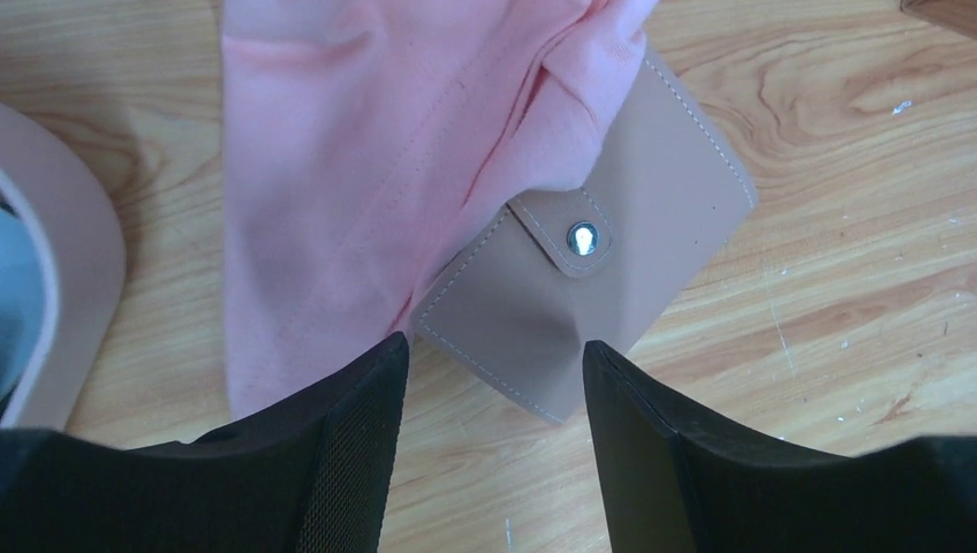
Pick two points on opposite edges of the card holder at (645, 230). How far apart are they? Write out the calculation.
Real size ≈ 10.1 cm
Edge pixels: (478, 376), (705, 119)
Size in the image = sqrt((705 - 478)^2 + (376 - 119)^2) = 343 px
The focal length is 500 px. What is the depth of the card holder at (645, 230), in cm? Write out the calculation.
Depth = focal length * real size / size in the image = 500 * 10.1 / 343 = 14.7 cm
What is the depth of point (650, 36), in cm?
16.2
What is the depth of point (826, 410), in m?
0.235
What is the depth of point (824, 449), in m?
0.242
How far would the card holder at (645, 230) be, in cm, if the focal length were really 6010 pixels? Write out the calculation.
Depth = focal length * real size / size in the image = 6010 * 10.1 / 343 = 177.0 cm
